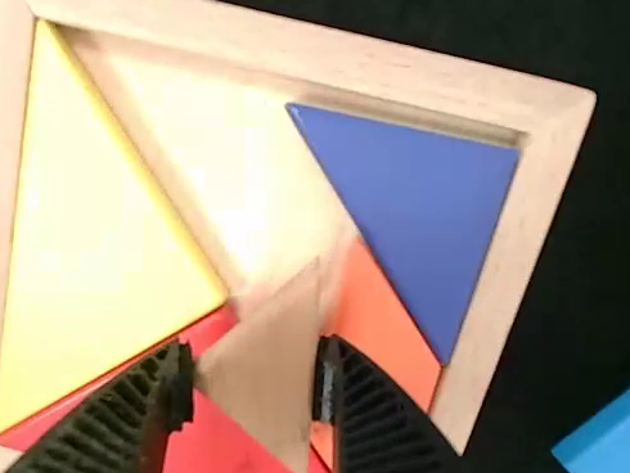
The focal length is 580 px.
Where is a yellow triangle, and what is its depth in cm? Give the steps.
Pixel: (109, 275)
Edge pixels: (15, 227), (197, 246)
Size in pixels = sqrt((197 - 15)^2 + (246 - 227)^2) = 183 px
Real size ≈ 4.2 cm
Distance from the camera = focal length * real size / size in pixels = 580 * 4.2 / 183 = 13.3 cm
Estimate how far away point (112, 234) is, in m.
0.133
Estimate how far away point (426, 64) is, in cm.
12.1
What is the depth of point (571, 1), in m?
0.118
